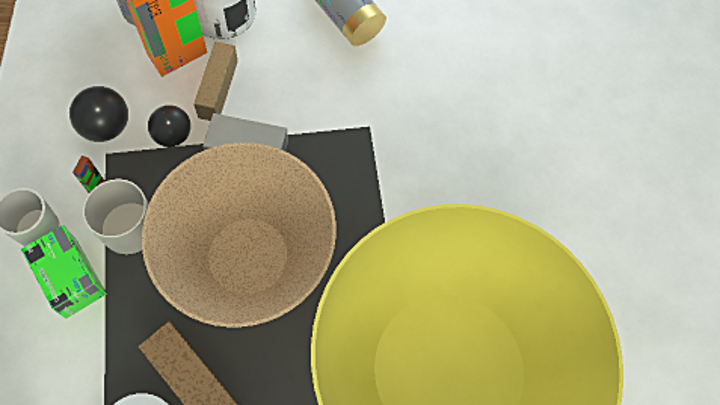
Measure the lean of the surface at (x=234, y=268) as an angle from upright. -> 90°
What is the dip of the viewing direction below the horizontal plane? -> 69°
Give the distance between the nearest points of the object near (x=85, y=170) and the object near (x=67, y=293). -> 4.4 cm
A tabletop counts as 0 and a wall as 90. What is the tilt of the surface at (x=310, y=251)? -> 61°
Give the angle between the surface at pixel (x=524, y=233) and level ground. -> 76°
